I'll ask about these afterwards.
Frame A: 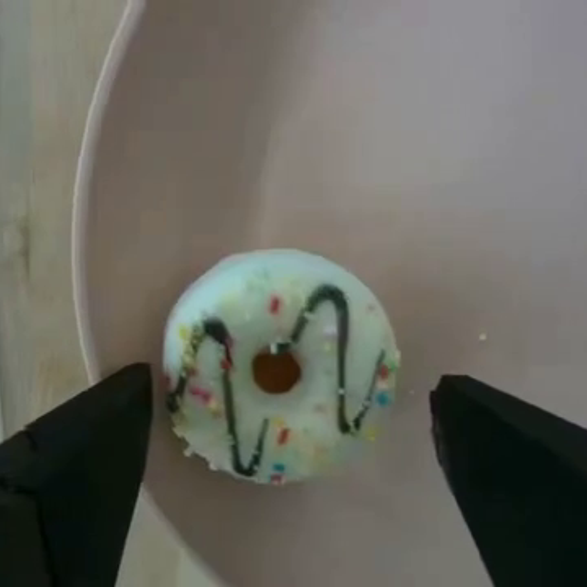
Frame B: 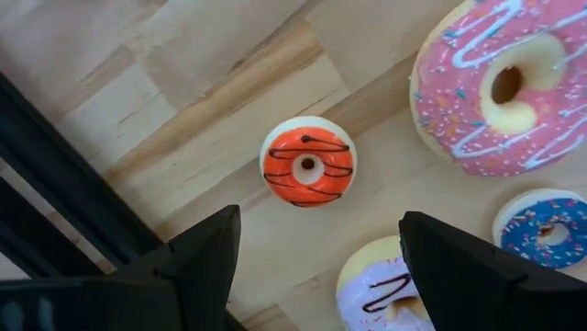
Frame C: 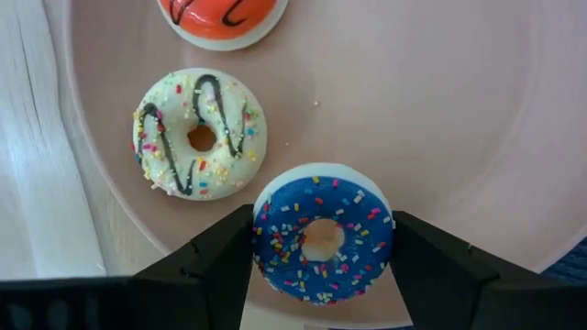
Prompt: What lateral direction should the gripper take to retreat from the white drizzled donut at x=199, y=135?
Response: right

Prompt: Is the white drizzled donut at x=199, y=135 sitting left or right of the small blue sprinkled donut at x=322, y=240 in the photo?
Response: left

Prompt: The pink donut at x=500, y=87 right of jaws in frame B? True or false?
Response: true

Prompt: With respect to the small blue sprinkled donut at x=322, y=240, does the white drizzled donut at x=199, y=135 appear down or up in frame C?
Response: up

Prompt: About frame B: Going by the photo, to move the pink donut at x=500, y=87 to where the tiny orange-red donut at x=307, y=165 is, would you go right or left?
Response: left

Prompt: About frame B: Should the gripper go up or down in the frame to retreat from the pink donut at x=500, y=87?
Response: down

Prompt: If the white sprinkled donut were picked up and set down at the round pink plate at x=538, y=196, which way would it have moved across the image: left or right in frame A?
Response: right

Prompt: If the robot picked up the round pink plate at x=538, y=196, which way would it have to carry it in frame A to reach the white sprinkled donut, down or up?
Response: down

